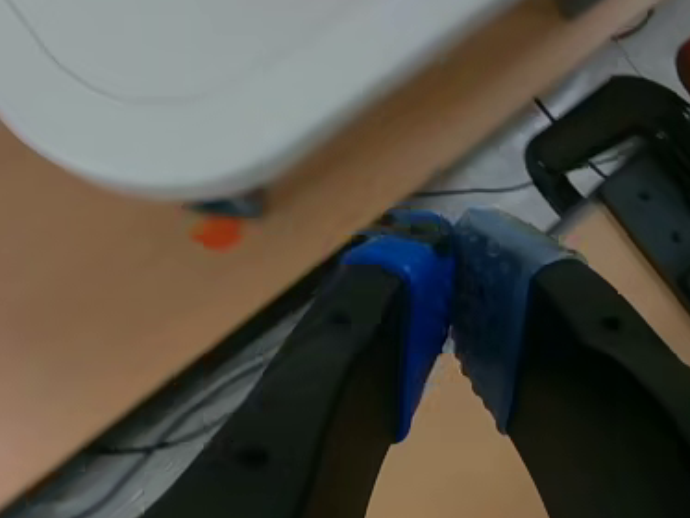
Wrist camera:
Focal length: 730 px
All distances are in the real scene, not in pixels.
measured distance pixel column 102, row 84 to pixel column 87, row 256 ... 24.4 cm
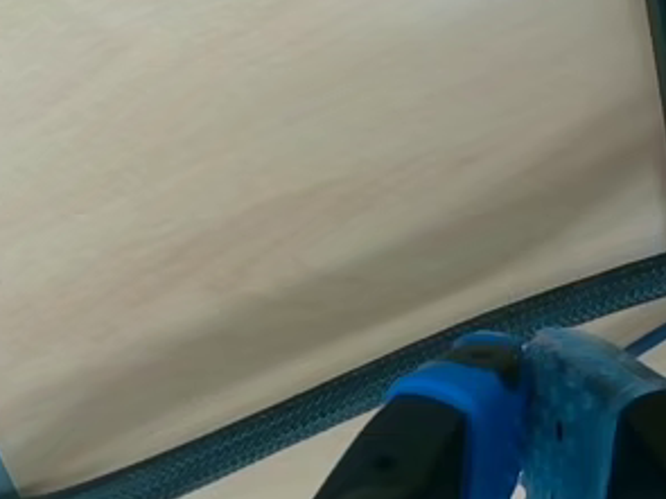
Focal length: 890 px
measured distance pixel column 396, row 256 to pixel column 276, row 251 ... 3.8 cm
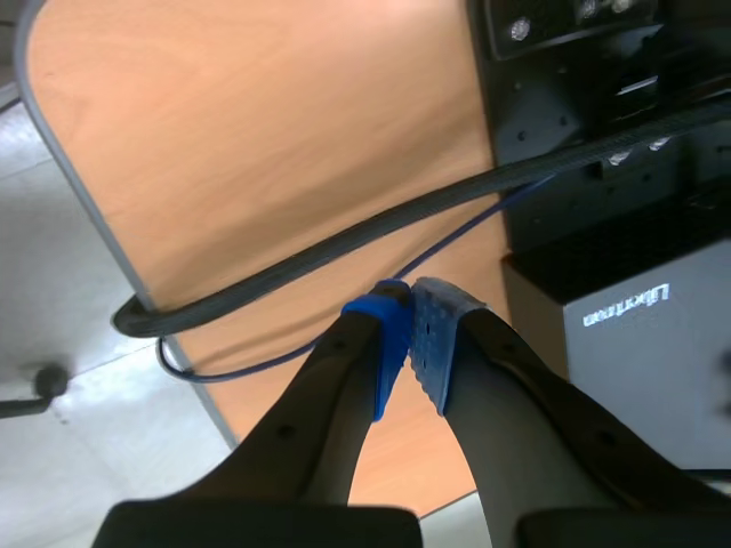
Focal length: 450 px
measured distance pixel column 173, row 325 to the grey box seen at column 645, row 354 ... 30.0 cm
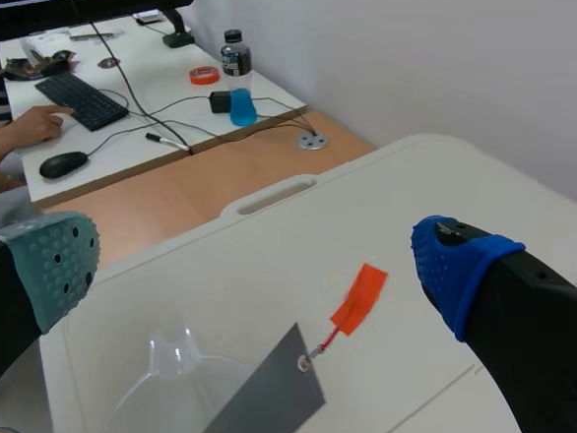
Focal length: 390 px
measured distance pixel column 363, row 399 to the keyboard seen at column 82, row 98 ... 112.2 cm
